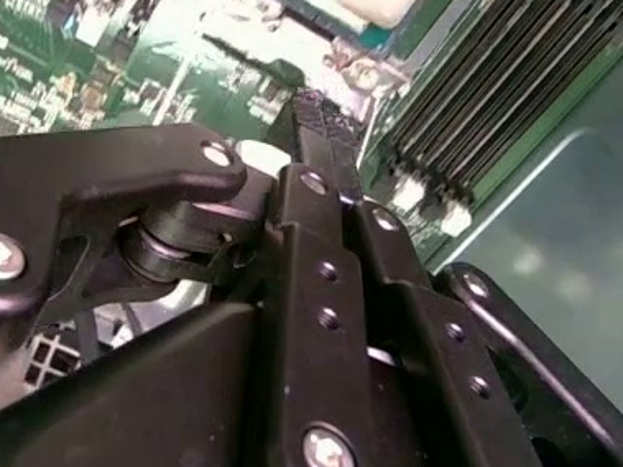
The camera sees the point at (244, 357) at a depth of 8 cm.
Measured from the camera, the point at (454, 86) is 22 cm away.
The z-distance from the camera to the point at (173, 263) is 11 cm.
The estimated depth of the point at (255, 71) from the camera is 21 cm.
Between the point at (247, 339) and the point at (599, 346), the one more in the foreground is the point at (247, 339).
